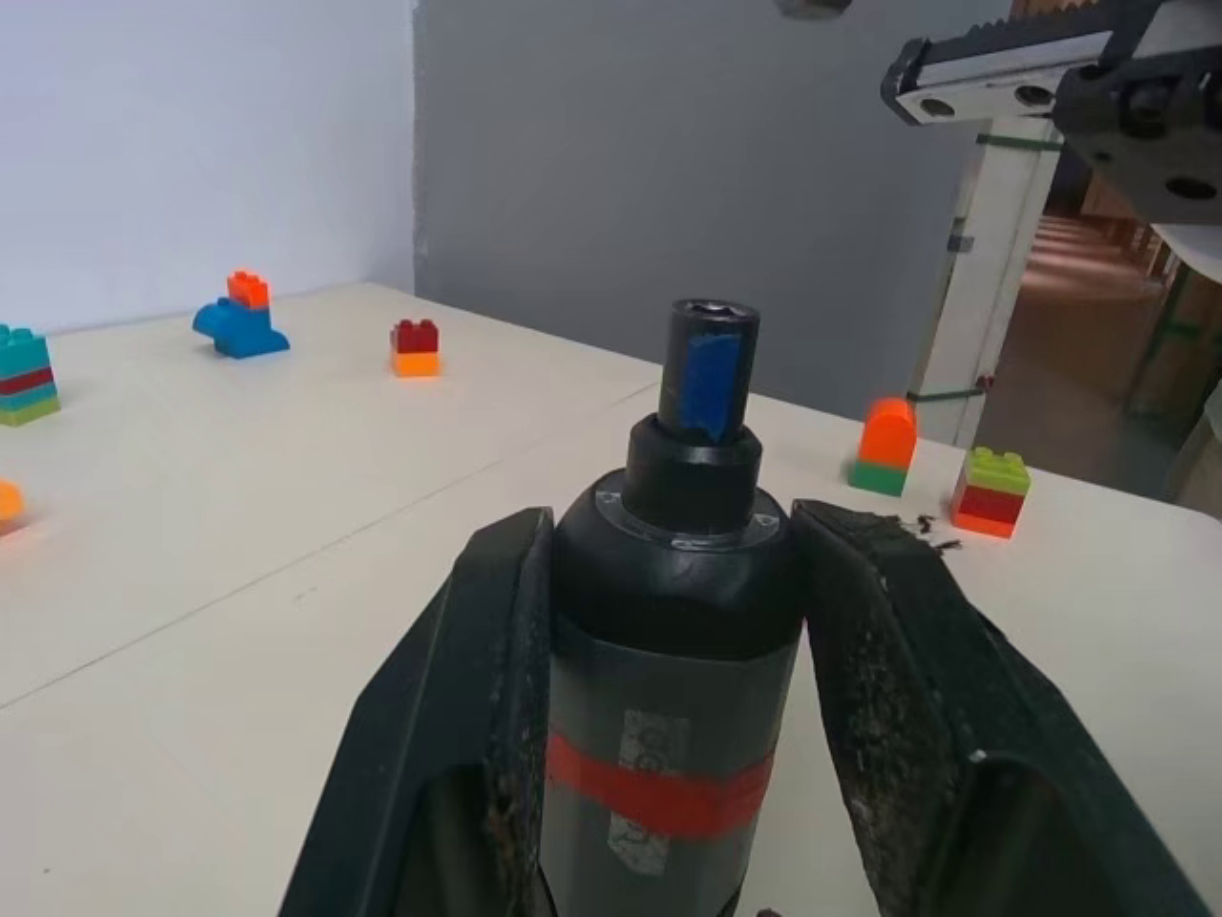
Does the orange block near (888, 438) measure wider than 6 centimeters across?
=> no
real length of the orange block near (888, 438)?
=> around 4.2 centimeters
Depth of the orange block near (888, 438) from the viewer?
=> around 46.4 centimeters
